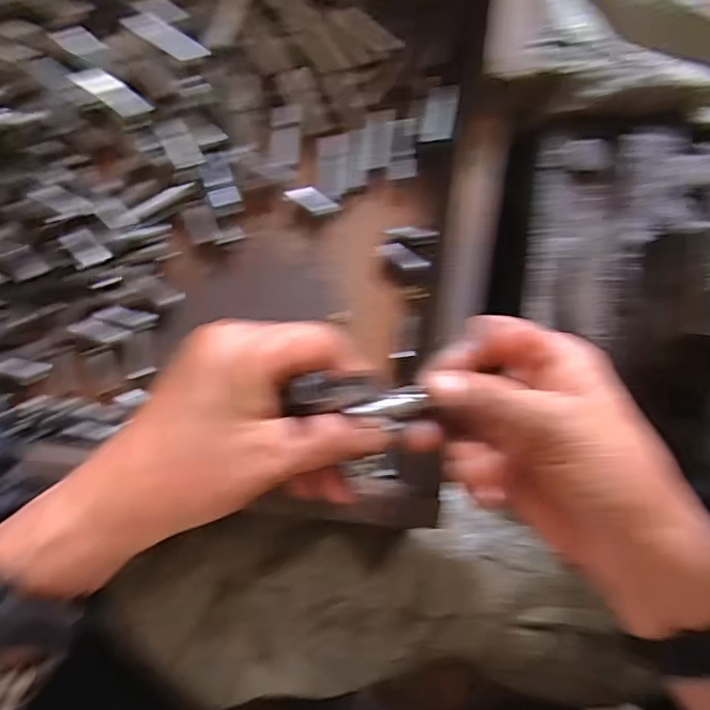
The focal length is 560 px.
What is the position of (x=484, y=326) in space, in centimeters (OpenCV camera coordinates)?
(6.2, -1.3, 26.6)

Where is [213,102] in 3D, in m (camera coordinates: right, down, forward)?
(-0.079, -0.141, 0.312)

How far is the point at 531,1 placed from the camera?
291 millimetres

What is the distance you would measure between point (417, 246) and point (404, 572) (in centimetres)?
19.4

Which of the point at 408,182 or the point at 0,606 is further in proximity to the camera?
the point at 408,182

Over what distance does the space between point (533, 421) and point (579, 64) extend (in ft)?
0.722

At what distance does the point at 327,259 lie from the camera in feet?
1.122

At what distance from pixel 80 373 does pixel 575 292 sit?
282 millimetres

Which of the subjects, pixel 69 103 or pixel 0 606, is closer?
pixel 0 606

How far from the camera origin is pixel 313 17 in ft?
1.065

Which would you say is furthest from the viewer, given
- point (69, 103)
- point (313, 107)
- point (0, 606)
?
point (313, 107)

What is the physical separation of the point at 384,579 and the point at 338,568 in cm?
2.8

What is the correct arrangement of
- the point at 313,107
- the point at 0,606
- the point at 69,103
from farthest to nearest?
the point at 313,107 > the point at 69,103 > the point at 0,606

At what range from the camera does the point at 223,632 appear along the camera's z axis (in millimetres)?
314

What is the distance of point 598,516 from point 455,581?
12.4cm

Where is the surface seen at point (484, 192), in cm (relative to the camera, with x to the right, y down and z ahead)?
(7.0, -8.7, 30.0)

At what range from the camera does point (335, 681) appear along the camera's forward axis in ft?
1.100

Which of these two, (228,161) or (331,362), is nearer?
(331,362)

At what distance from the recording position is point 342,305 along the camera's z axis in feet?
1.120

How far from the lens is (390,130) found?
1.111ft

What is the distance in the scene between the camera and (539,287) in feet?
1.075

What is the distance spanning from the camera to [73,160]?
30.8 cm

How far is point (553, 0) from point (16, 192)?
1.071 ft
